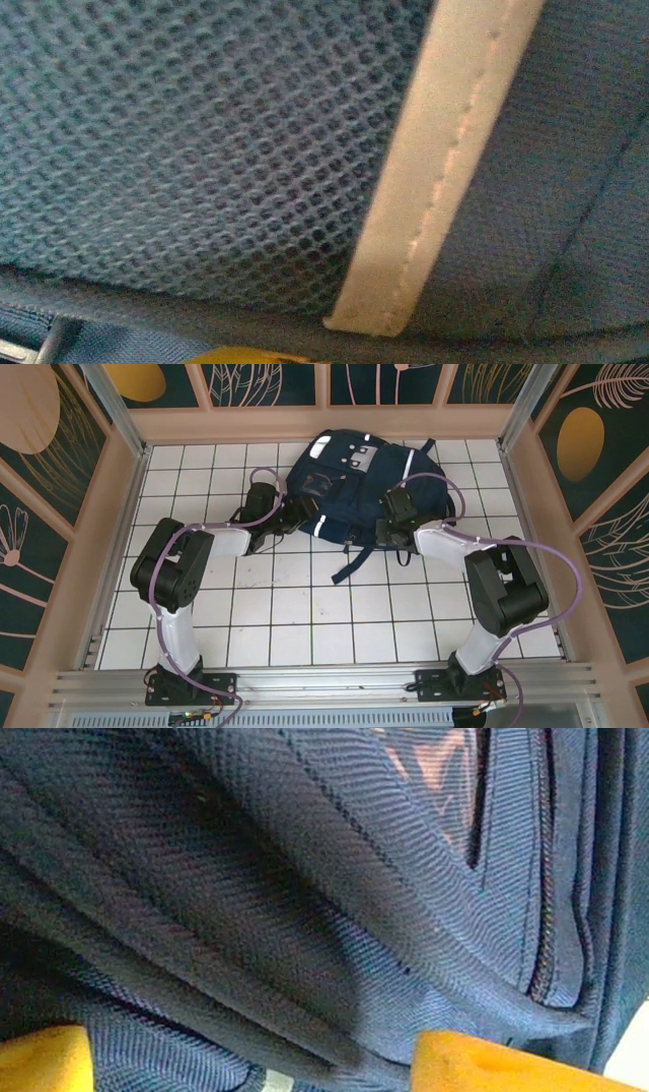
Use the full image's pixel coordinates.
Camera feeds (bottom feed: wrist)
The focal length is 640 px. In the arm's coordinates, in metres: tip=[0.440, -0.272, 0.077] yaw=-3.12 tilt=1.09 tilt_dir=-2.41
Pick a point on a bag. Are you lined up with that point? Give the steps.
Bag: pixel (212, 762)
Spot straight below the gripper: (223, 1056)
Gap right in the image ≈ -0.019 m
Gap up in the image ≈ 0.040 m
Image right, in the arm's axes = (cos(yaw), sin(yaw)) = (cos(-3.12), sin(-3.12)) = (-1.000, -0.022)
Image up, in the arm's axes = (-sin(yaw), cos(yaw)) = (0.022, -1.000)
Move = gap right × image right + gap up × image up = -0.019 × (-1.000, -0.022) + 0.040 × (0.022, -1.000) = (0.020, -0.040) m
New position = tip + move = (0.440, -0.272) + (0.020, -0.040) = (0.460, -0.312) m
Length of the move = √(0.020² + (-0.040)²) = 0.045 m
Lined up (within 0.02 m)? 0.045 ≥ 0.02, so no
